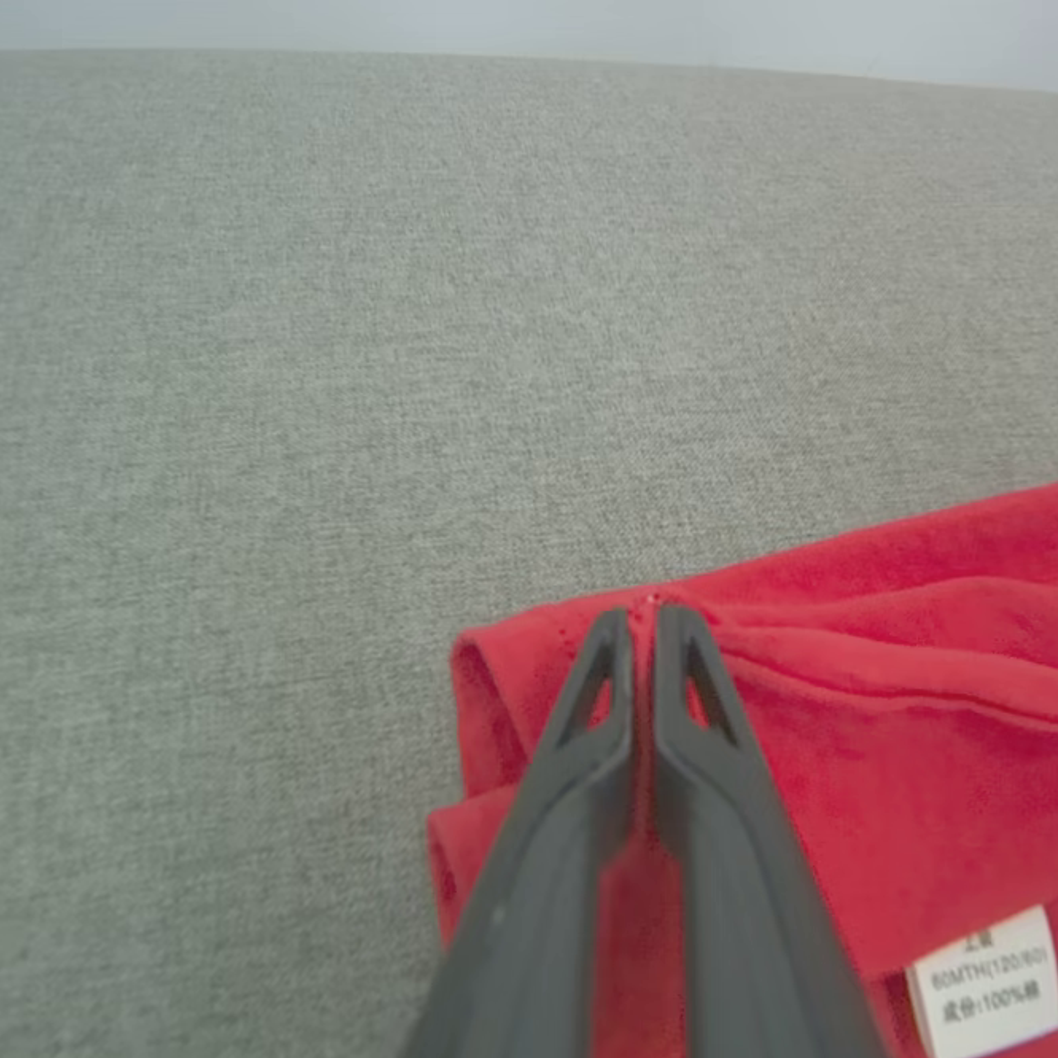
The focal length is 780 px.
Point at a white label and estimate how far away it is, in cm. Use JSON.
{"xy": [985, 980], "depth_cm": 11.2}
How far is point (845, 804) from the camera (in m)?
0.12
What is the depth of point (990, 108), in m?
0.30
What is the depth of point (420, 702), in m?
0.13
